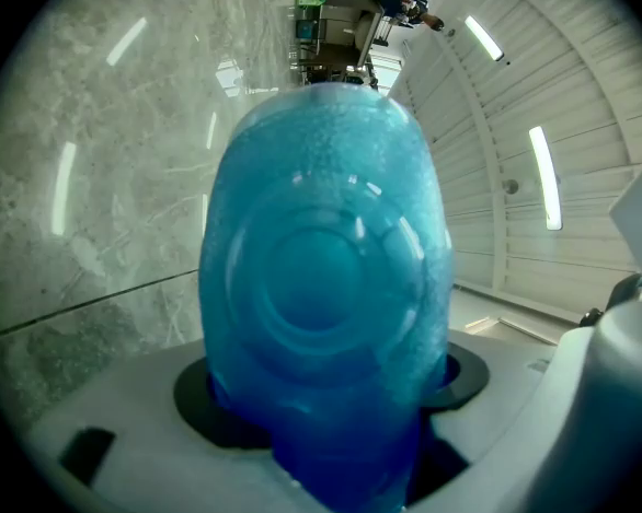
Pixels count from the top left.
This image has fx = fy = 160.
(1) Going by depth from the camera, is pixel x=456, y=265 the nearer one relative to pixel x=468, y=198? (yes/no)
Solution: no
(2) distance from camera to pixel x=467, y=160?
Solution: approx. 2.0 m
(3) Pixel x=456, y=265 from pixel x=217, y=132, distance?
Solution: approx. 3.8 m
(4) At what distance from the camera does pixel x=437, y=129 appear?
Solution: approx. 2.4 m
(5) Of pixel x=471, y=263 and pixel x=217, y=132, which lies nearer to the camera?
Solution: pixel x=217, y=132
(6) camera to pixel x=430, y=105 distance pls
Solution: approx. 2.3 m
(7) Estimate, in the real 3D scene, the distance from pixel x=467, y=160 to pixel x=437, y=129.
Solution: approx. 1.1 m
